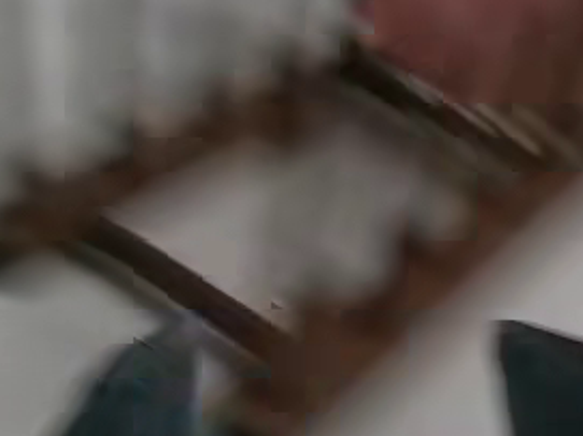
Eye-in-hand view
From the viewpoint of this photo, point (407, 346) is 0.223 metres away.
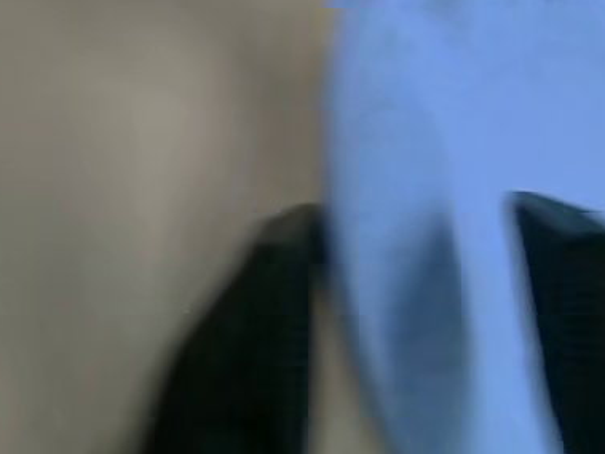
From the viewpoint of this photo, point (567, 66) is 0.149 metres away.
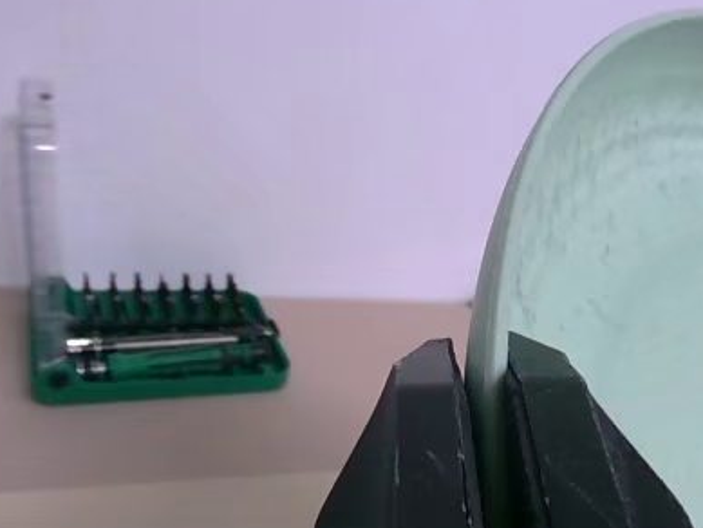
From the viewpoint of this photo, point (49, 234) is 0.483 metres away.
